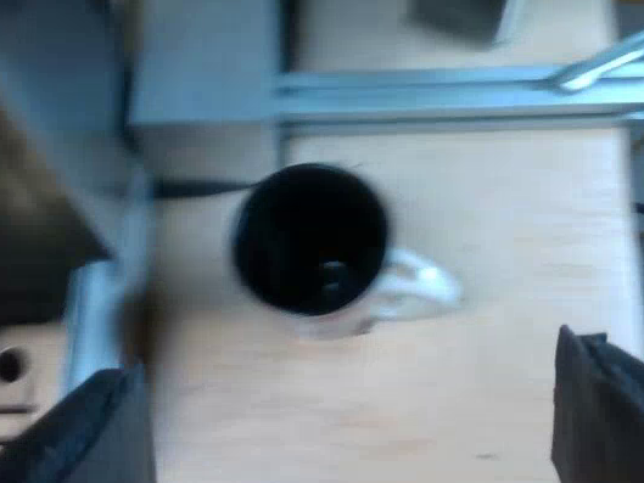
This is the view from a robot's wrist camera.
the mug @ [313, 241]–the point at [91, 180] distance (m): 0.131
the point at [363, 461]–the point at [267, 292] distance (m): 0.119
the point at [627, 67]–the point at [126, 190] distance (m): 0.329
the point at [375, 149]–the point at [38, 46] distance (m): 0.237
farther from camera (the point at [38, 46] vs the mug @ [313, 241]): mug @ [313, 241]
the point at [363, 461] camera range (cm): 42.6
